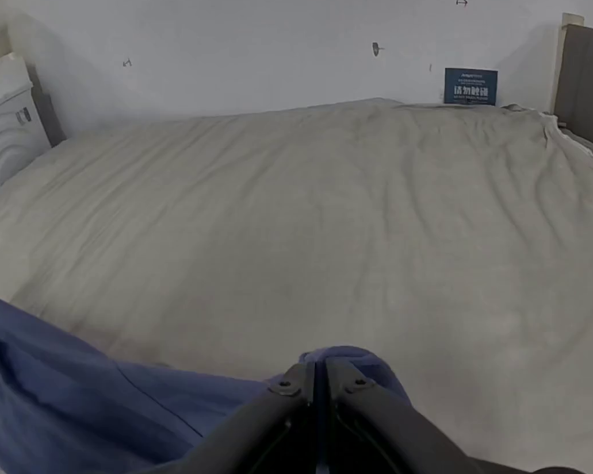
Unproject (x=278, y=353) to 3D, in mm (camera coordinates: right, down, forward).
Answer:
(-21, 129, 350)

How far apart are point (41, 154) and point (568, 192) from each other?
2000mm

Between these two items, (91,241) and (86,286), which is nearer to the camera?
(86,286)

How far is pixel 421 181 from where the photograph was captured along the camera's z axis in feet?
1.811

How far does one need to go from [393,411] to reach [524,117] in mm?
984

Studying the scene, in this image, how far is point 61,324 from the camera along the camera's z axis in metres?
0.417

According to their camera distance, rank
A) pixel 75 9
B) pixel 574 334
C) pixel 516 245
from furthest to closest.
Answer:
pixel 75 9
pixel 516 245
pixel 574 334

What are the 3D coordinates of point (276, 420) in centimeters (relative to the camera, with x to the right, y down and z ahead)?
(-0.6, 4.6, 7.3)

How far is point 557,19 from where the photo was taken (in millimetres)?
638

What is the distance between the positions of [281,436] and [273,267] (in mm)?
384

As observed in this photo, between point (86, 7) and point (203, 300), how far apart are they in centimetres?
141.7

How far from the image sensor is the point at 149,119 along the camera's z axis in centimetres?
127.3

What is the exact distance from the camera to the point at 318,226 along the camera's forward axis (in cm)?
50.3

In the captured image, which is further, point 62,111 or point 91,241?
point 62,111

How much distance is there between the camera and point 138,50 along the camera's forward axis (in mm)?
1075

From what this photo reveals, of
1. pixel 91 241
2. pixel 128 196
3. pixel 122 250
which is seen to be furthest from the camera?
pixel 128 196

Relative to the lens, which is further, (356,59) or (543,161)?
(356,59)

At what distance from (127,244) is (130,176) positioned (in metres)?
0.318

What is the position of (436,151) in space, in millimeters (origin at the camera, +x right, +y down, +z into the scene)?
(296, -182, 636)

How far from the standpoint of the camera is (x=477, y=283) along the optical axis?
0.364 metres

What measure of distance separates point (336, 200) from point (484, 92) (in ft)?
2.488

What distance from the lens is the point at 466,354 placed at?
0.302 metres

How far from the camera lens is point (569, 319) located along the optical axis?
28.8 cm
